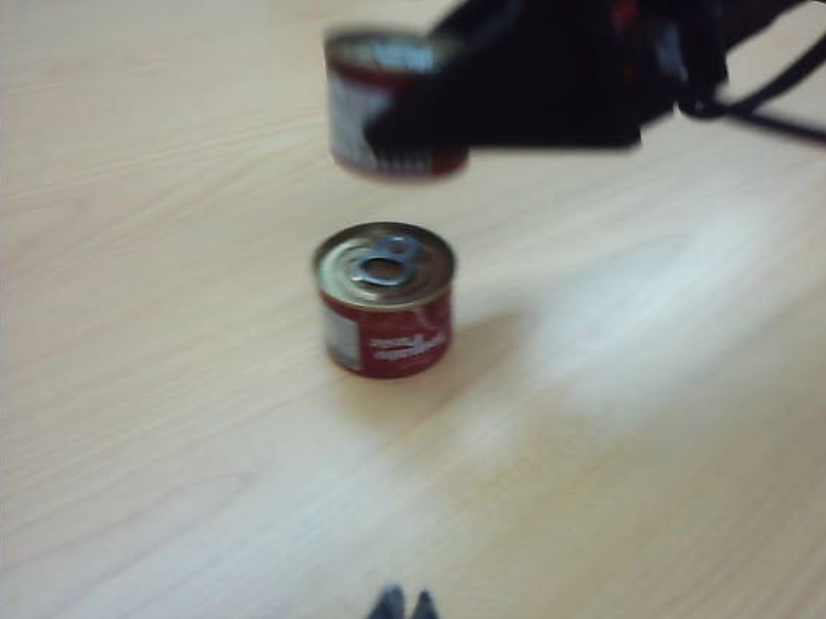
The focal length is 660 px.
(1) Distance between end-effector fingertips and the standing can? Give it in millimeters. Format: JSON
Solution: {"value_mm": 152}
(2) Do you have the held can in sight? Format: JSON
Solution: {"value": true}
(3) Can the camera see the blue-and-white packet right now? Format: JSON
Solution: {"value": false}
